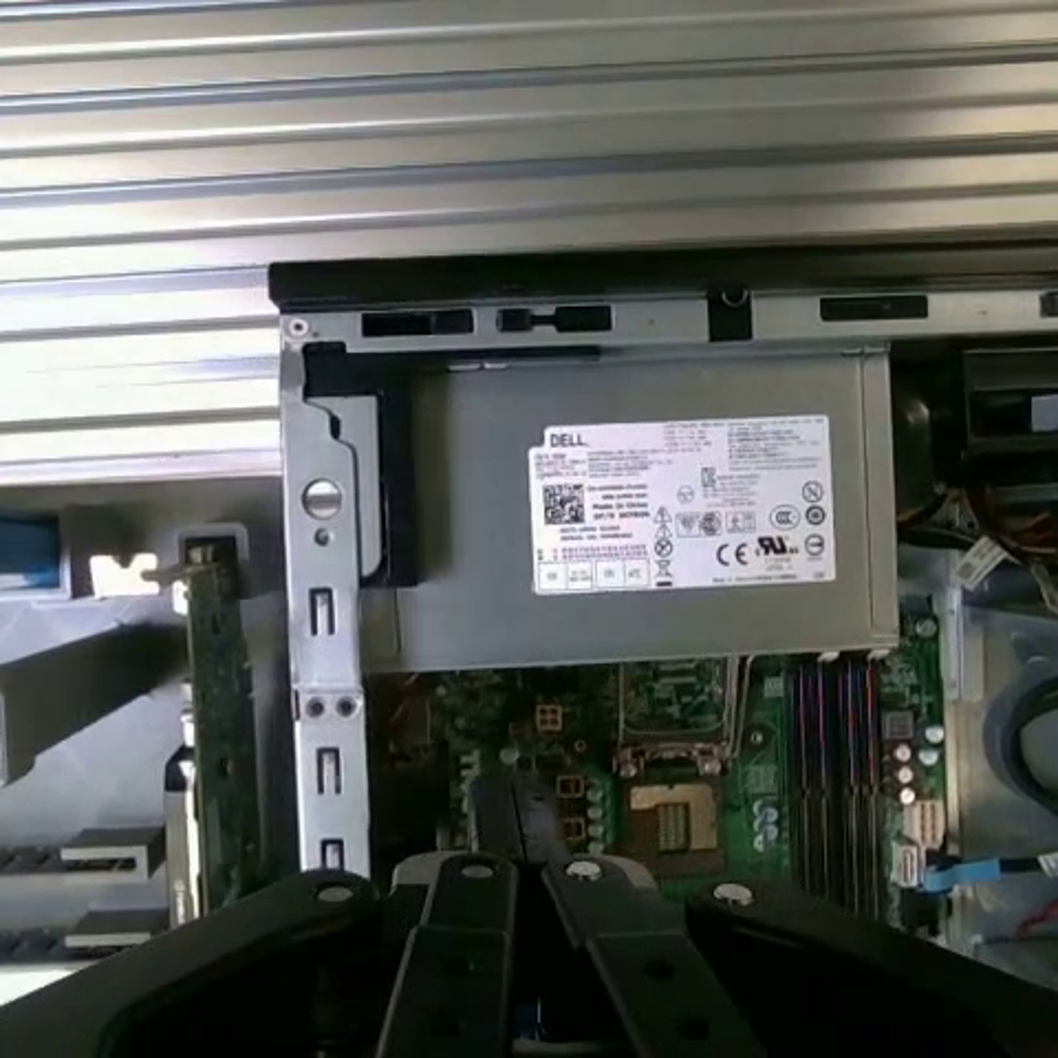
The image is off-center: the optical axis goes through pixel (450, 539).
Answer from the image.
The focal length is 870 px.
1. Write the position of the ram relative to the camera as x, y, z, in millimeters, using the axes x forward, y right, z down.
(315, -85, 64)
2. With axes x forward, y right, z down, give the vector in millimeters that goes from the camera to the power supply.
(221, 45, -2)
